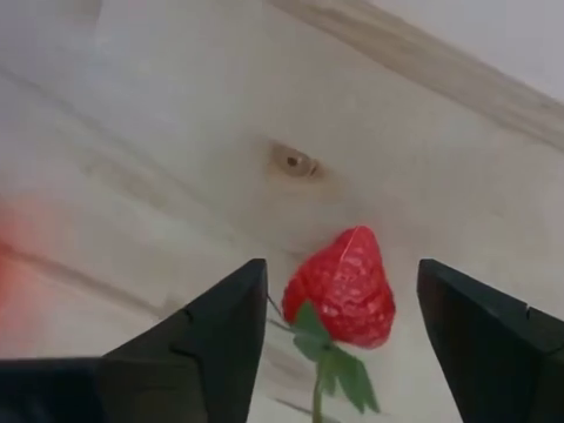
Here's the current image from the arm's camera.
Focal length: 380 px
| 3D dist the point at (82, 61) to the point at (56, 351) | 4.4 in |
| the point at (72, 214) z-depth | 5.4 in |
| deeper object, the point at (82, 61) vs the point at (498, 72) | the point at (82, 61) |
